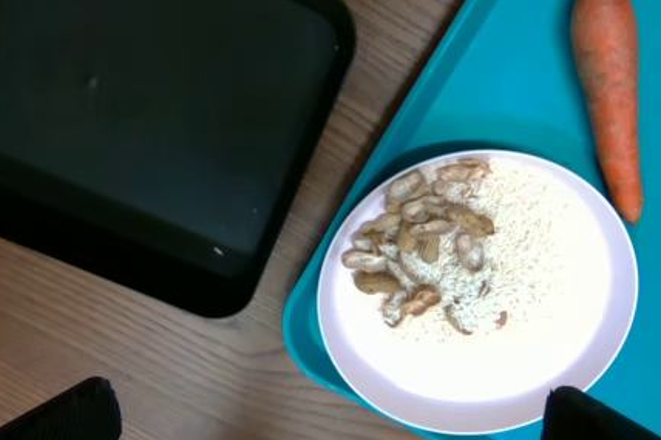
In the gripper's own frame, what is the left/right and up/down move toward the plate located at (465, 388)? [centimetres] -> right by 8.9 centimetres / down by 16.9 centimetres
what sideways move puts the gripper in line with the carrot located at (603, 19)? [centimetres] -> right by 13.0 centimetres
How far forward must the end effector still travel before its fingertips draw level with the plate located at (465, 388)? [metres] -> 0.180 metres
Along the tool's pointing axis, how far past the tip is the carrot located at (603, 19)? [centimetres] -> 18.7 centimetres
